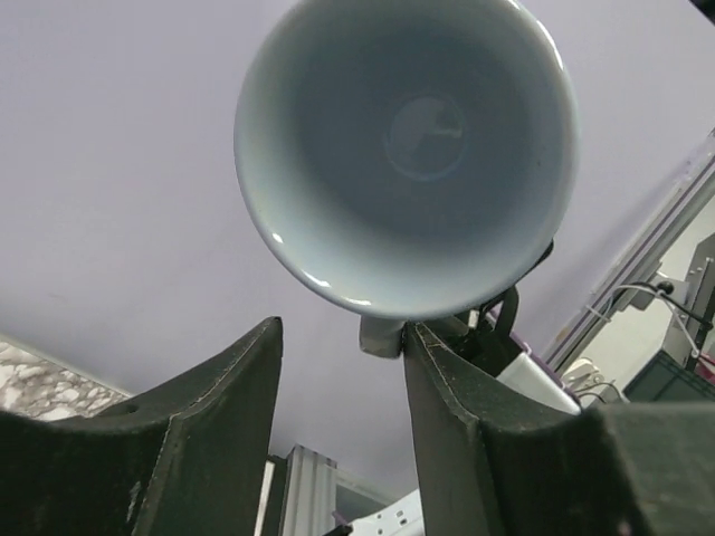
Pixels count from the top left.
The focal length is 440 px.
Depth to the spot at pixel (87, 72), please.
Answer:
It's 0.598 m away.
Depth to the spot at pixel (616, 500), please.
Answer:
It's 0.030 m away.
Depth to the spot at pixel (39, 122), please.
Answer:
It's 0.617 m away.
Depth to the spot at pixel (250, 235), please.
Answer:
It's 0.683 m away.
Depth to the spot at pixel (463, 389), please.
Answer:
It's 0.085 m away.
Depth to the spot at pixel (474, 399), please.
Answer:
It's 0.080 m away.
